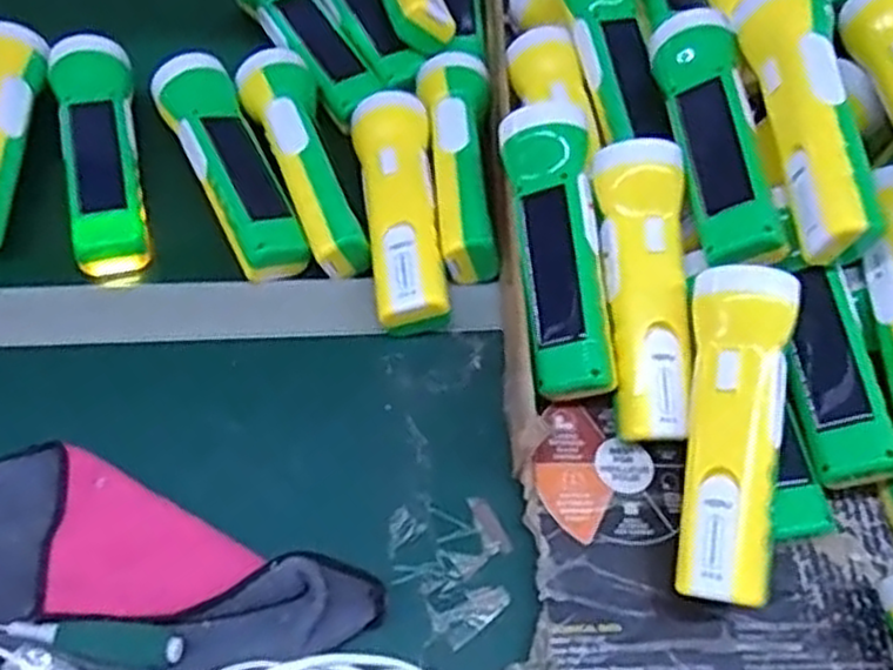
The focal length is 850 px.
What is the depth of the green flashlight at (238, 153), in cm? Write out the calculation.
Opposite edges: (175, 56), (285, 277)
Actual span: about 16.0 cm
Span in the image = sqrt((285 - 175)^2 + (277 - 56)^2) = 247 px
Depth = focal length * actual span / span in the image = 850 * 16.0 / 247 = 55.1 cm
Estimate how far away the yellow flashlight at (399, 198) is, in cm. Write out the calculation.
Opposite edges: (385, 90), (420, 331)
Actual span: about 15.5 cm
Span in the image = sqrt((420 - 385)^2 + (331 - 90)^2) = 244 px
Depth = focal length * actual span / span in the image = 850 * 15.5 / 244 = 54.0 cm
